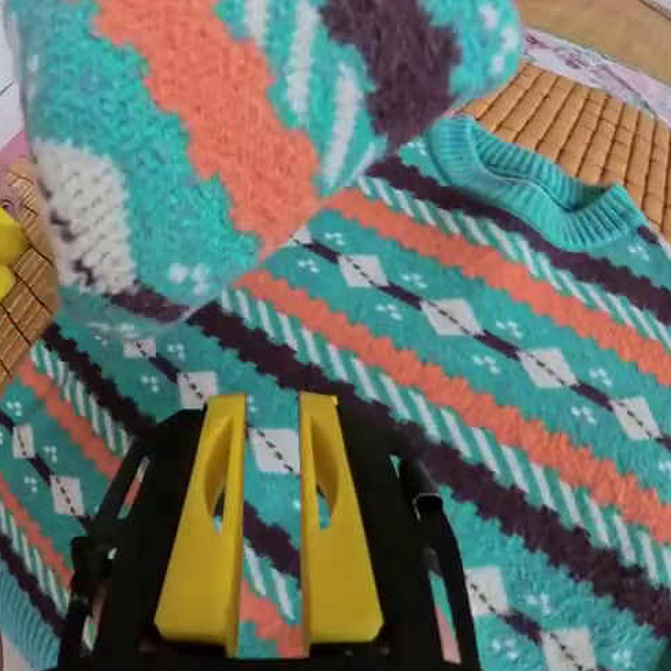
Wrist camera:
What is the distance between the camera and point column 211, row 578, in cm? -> 5.8
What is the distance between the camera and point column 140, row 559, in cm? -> 5.8
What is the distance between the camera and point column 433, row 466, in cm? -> 22.7
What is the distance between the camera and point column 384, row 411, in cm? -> 24.5
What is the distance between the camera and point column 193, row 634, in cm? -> 4.7
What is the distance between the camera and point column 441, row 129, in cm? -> 34.2
